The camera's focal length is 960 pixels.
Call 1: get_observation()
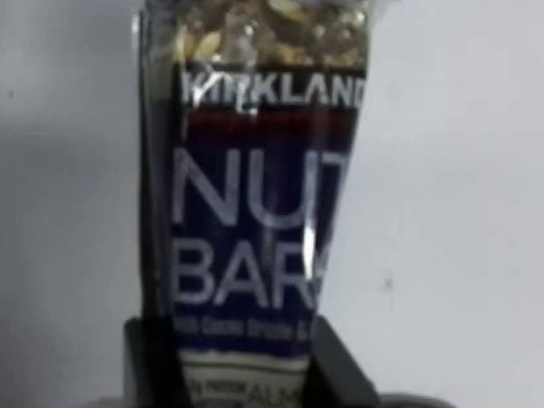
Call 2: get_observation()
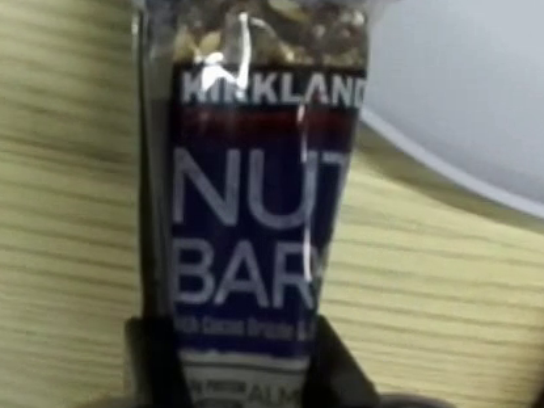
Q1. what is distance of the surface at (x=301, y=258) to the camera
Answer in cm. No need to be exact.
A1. 15 cm

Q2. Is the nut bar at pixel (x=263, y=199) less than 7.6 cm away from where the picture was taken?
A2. No

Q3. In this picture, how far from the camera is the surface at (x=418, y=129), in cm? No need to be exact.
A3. 21 cm

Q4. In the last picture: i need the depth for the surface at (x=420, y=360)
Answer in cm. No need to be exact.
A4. 23 cm

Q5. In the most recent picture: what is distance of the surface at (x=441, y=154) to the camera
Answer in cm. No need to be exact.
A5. 21 cm

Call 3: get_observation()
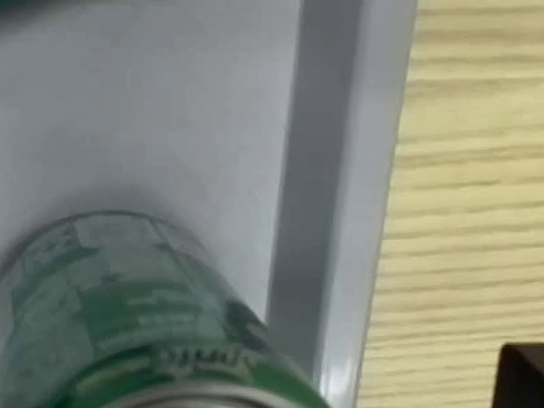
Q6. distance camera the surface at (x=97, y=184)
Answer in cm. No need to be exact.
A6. 22 cm

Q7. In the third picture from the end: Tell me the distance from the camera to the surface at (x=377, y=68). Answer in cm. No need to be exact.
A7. 24 cm

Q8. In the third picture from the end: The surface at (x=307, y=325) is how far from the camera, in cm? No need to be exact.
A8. 15 cm

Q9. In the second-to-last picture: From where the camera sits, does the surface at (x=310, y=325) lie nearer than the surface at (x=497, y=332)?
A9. Yes

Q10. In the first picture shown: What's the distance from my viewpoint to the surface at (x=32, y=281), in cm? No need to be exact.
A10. 21 cm

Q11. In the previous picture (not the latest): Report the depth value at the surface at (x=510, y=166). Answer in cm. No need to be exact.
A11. 22 cm

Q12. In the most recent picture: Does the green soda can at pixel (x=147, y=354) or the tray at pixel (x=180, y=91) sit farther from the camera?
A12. The tray

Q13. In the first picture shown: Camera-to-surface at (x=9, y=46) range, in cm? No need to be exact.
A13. 20 cm

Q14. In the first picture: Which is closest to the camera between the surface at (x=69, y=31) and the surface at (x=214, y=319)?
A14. The surface at (x=214, y=319)

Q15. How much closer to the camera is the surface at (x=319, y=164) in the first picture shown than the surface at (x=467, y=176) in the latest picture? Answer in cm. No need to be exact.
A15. 11 cm

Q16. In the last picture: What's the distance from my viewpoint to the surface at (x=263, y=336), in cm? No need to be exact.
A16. 16 cm

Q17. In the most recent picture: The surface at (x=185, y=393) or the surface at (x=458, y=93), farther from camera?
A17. The surface at (x=458, y=93)

